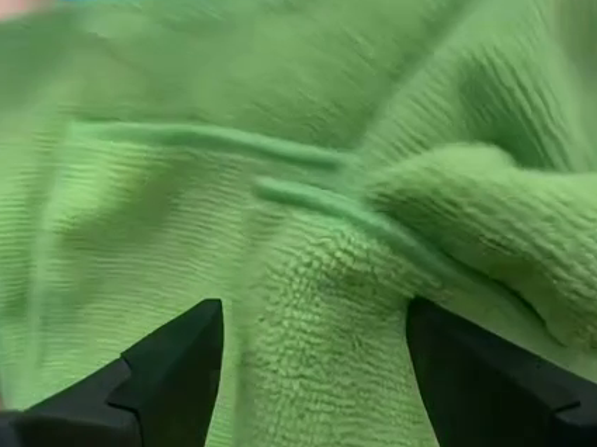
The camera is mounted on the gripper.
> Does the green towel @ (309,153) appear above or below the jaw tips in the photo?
Above.
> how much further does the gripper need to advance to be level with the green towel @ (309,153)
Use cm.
2.5 cm.
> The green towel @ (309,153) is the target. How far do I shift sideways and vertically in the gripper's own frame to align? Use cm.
0.2 cm to the left / 3.7 cm up.
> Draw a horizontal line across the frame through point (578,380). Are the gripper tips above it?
Yes.
